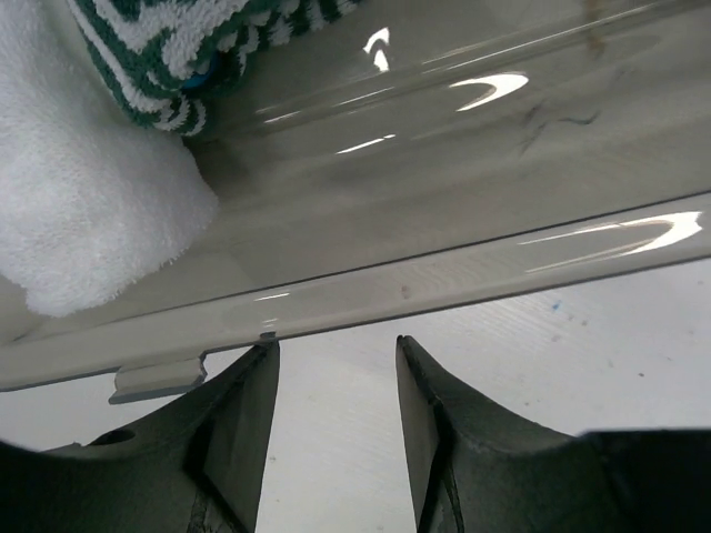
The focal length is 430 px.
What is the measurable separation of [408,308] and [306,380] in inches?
3.08

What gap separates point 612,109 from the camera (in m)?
0.181

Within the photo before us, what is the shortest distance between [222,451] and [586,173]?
18.6cm

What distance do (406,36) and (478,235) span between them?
0.310ft

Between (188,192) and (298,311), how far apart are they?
0.099 m

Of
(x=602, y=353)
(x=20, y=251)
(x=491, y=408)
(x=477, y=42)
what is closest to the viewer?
(x=491, y=408)

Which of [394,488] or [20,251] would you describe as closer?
[20,251]

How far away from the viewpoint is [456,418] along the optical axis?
79mm

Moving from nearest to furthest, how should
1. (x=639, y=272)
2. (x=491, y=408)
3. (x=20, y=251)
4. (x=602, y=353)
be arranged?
(x=491, y=408), (x=20, y=251), (x=639, y=272), (x=602, y=353)

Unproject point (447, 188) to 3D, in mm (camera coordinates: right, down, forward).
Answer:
(39, -38, 203)

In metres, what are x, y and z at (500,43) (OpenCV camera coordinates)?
(0.056, -0.093, 0.175)

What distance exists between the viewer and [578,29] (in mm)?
170

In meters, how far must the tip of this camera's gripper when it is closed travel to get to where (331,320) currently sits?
0.091

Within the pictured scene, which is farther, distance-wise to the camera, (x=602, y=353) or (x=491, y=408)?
(x=602, y=353)

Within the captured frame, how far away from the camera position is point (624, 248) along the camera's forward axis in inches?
8.05

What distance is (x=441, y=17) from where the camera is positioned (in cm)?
17.4

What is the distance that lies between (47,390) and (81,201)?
21.9 cm

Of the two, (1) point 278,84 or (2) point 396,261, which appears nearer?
(1) point 278,84

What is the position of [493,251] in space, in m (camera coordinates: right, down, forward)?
(0.064, -0.009, 0.212)

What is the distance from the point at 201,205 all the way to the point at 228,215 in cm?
5.7

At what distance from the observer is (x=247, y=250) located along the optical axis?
22.7 cm

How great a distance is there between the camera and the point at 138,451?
0.058 meters

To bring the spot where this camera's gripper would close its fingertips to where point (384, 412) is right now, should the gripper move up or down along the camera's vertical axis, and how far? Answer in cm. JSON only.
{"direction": "down", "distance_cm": 6.1}

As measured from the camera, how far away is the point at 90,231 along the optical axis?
138mm

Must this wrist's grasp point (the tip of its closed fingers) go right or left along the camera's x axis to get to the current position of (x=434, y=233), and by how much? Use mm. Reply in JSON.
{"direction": "right", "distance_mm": 43}

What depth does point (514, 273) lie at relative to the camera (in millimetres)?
216

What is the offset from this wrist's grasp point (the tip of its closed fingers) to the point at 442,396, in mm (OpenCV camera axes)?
(25, 2, -57)
